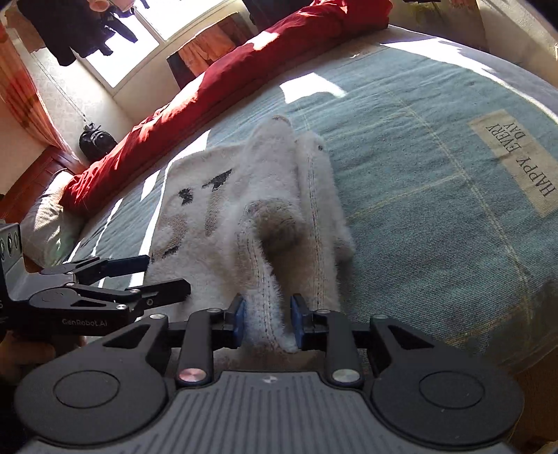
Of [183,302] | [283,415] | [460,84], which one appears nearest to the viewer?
[283,415]

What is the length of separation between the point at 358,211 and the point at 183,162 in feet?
0.757

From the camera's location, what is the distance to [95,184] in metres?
1.080

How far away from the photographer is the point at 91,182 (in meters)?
1.159

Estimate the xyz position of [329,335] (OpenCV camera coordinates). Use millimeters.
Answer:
(19, 30, 78)

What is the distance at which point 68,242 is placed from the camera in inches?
43.14

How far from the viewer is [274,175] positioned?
0.211 metres

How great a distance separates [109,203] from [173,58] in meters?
1.286

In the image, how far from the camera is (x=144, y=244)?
493 millimetres

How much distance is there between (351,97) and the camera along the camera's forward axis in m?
0.404

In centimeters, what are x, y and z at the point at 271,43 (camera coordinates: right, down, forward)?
(0.6, -63.7, 66.5)

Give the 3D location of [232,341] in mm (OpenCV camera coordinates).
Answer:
(-15, 39, 96)

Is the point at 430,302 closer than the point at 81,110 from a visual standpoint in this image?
Yes

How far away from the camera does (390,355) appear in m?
0.062

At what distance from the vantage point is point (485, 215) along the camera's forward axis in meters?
0.170

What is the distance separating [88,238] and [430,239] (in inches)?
47.58

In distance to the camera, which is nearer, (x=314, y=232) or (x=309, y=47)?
(x=314, y=232)

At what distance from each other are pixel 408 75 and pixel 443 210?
0.335m

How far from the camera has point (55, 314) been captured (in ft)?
0.401

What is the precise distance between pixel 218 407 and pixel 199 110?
939mm

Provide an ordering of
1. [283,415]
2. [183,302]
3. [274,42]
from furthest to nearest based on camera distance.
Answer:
[274,42] > [183,302] > [283,415]

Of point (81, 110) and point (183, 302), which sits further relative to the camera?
point (81, 110)

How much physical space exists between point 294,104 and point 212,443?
1.879 ft
